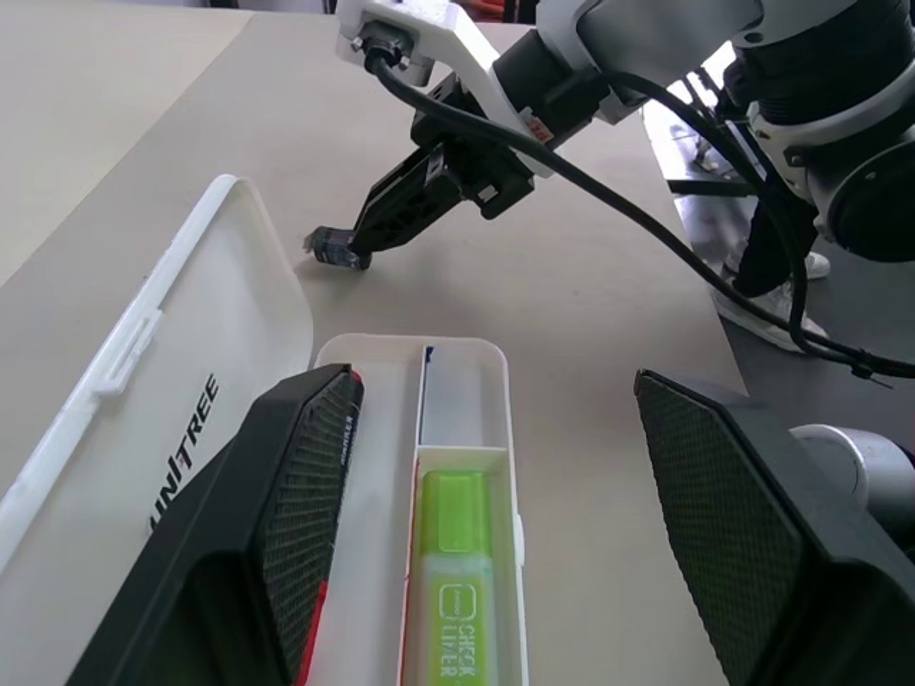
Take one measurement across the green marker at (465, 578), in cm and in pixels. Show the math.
True size ~ 2.4 cm
Edges: (421, 578), (492, 578)
Apparent size = 492 - 421 = 71 px
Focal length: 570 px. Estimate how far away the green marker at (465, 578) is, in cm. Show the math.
Distance from the camera = focal length * true size / apparent size = 570 * 2.4 / 71 = 19.3 cm
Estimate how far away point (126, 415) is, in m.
0.136
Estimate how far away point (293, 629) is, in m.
0.070
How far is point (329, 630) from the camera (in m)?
0.186
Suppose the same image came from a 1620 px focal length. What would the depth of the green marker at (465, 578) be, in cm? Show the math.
Distance from the camera = focal length * true size / apparent size = 1620 * 2.4 / 71 = 54.8 cm
